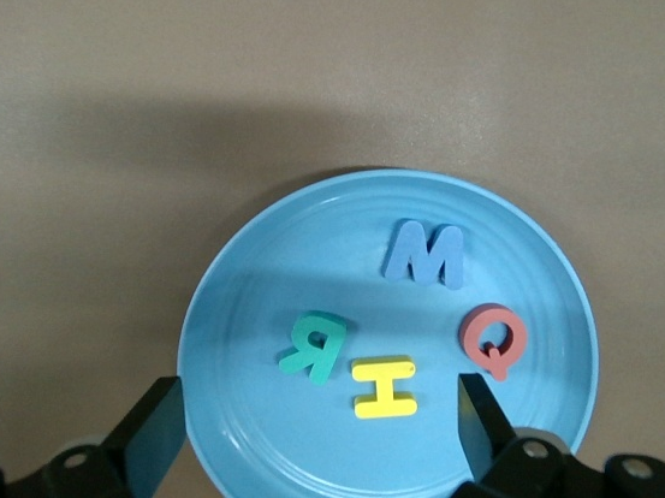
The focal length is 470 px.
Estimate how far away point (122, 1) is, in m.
0.21
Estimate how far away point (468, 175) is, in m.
0.23
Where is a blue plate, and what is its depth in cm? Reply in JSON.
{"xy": [273, 434], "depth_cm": 23.8}
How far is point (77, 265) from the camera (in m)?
0.23
